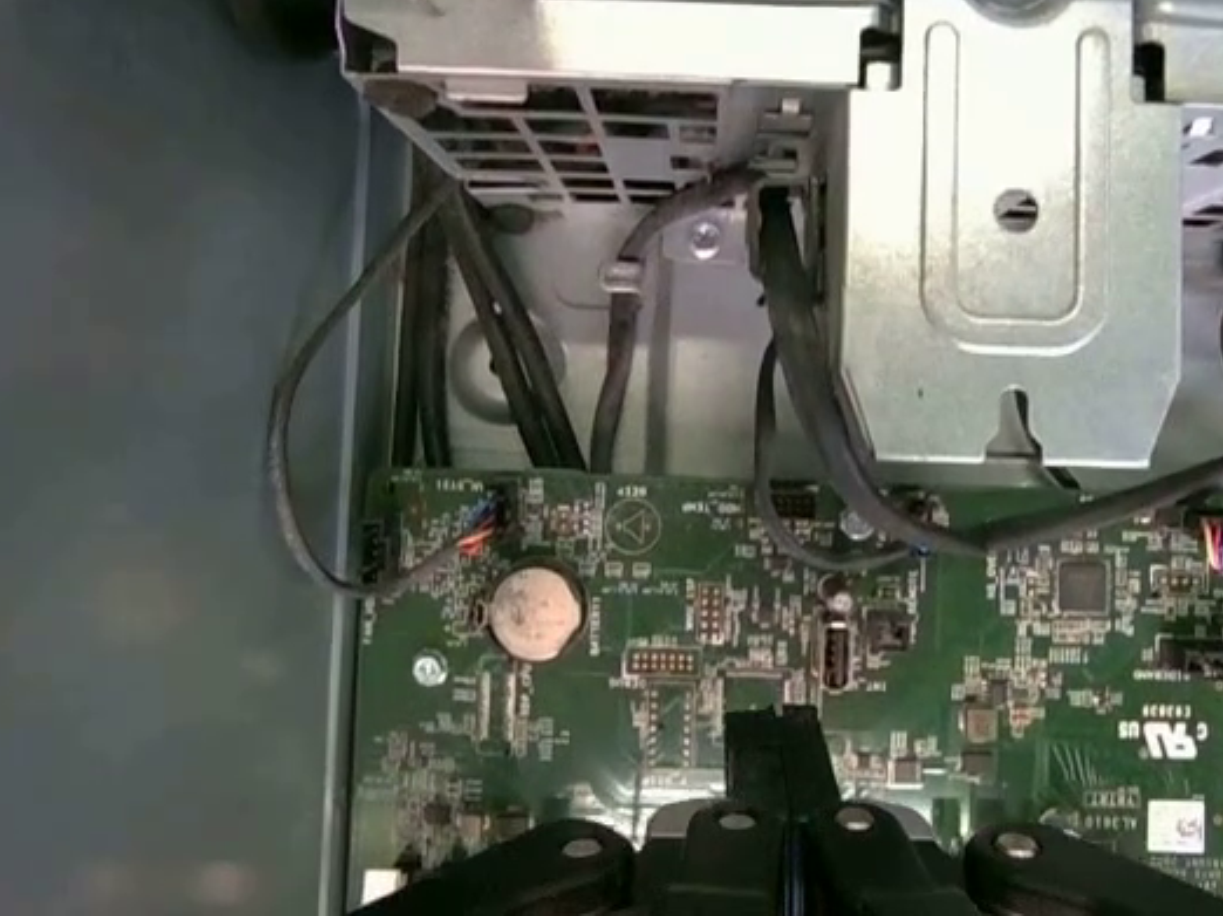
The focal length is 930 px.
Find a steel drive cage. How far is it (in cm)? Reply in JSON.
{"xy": [1008, 146], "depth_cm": 13.1}
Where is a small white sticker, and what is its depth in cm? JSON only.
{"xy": [1179, 825], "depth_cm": 20.8}
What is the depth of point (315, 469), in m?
0.186
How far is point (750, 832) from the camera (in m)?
0.104
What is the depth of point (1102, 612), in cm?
21.0
